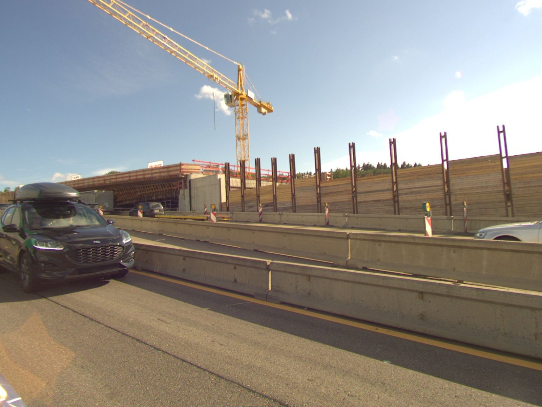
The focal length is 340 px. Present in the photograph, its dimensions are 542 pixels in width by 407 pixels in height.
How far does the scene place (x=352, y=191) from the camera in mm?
26117

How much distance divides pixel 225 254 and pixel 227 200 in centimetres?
3203

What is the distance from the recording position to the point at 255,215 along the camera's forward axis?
2725cm

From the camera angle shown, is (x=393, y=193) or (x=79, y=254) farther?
(x=393, y=193)

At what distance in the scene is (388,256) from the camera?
24.2 ft

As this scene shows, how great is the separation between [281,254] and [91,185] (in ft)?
170

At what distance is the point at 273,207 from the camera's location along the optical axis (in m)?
30.5

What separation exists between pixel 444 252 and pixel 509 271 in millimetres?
1040

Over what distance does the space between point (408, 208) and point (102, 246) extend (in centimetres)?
2124

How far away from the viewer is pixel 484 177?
69.1ft

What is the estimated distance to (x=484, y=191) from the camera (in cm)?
2100

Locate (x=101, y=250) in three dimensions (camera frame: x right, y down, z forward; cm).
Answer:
(-346, 92, 671)

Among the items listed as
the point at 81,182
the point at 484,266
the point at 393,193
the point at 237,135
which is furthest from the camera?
the point at 237,135

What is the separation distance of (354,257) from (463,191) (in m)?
17.1

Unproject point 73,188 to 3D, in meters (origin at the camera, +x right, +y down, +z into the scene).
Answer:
(-33.83, -2.44, 56.23)

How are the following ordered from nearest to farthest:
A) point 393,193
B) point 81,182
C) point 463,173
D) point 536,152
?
1. point 536,152
2. point 463,173
3. point 393,193
4. point 81,182

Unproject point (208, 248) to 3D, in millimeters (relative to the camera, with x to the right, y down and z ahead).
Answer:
(-2222, 1546, 11786)

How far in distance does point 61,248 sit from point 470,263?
7.46 metres

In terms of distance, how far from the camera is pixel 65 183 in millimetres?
58493

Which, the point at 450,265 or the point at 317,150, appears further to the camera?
the point at 317,150

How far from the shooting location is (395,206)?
24098 mm

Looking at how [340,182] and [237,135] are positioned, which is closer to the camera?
[340,182]

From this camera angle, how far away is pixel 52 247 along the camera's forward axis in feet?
19.7
